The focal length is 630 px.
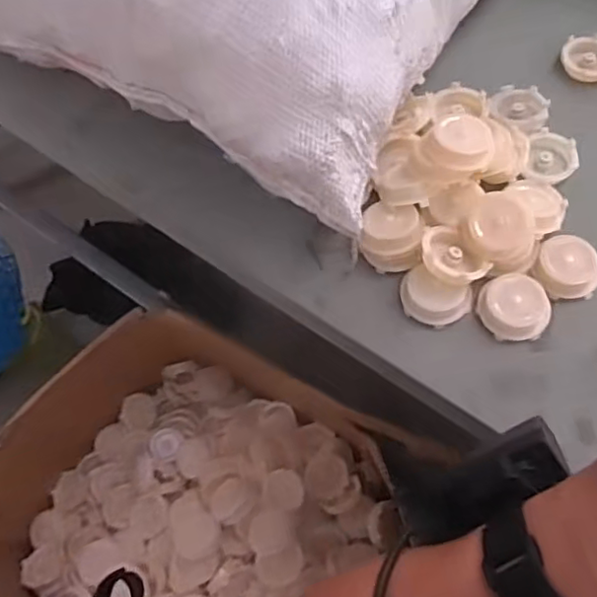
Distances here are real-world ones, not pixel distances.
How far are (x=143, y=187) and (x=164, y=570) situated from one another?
21.76 inches

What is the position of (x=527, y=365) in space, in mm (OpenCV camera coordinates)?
(180, 53, 478)

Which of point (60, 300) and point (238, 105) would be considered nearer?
point (238, 105)

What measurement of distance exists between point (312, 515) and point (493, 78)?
603 mm

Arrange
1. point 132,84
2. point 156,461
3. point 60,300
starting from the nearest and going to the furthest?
point 132,84 < point 156,461 < point 60,300

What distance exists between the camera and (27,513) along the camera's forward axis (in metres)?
0.98

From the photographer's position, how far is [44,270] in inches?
48.18

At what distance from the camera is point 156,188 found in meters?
0.59

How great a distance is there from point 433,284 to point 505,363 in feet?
0.28

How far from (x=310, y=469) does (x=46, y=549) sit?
1.340ft

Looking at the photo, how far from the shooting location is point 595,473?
261mm

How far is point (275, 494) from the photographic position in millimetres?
854

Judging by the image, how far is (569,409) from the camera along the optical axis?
0.47 metres

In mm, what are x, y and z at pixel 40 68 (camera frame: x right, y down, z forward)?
(-255, -232, 647)

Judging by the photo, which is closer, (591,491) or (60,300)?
(591,491)

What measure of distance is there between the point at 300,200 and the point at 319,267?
0.08 metres

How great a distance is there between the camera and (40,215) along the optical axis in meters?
1.29

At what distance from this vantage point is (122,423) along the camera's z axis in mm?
1028

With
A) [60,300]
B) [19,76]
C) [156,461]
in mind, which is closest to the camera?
[19,76]

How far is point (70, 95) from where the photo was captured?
2.085ft

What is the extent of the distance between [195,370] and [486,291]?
63.0 cm

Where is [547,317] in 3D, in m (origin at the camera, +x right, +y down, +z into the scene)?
(0.201, 0.015, 0.488)

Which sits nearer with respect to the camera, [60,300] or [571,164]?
[571,164]
